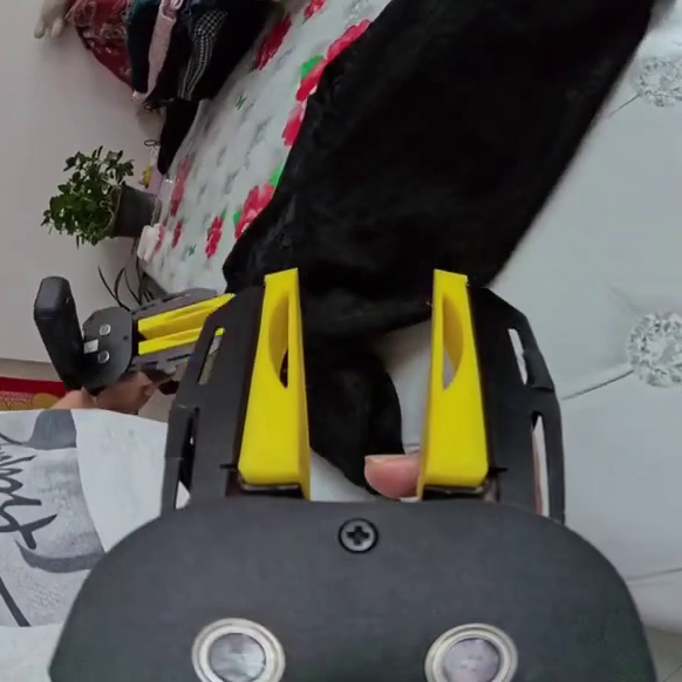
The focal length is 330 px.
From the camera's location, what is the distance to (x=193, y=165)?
693 mm

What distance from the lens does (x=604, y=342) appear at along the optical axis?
11.9cm

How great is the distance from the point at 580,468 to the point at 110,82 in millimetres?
1937

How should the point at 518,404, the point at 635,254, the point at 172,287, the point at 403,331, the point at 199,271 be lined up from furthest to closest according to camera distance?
1. the point at 172,287
2. the point at 199,271
3. the point at 403,331
4. the point at 635,254
5. the point at 518,404

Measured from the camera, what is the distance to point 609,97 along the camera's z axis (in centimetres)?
10.0

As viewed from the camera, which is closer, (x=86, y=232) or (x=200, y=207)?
(x=200, y=207)

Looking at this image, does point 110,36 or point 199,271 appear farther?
point 110,36

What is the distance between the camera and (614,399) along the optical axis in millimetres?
115

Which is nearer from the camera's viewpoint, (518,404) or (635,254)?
(518,404)

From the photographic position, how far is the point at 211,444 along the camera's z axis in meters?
0.070

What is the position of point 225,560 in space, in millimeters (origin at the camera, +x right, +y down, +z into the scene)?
(-19, 37, 47)

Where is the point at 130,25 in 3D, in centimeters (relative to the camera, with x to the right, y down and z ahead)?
(-43.9, -60.6, 37.1)

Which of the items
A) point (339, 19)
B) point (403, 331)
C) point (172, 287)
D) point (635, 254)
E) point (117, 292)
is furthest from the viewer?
point (117, 292)

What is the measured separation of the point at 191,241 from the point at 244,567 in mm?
680

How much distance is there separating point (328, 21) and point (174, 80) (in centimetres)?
53.9

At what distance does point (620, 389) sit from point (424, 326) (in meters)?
0.112

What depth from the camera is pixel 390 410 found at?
20.3 centimetres

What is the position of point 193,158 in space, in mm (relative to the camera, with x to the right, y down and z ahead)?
(-387, -455, 709)

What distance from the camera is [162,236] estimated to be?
891 mm

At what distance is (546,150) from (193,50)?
0.759 meters

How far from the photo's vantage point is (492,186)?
15.1 cm

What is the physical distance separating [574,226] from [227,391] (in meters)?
0.161

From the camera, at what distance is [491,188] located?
0.152 m
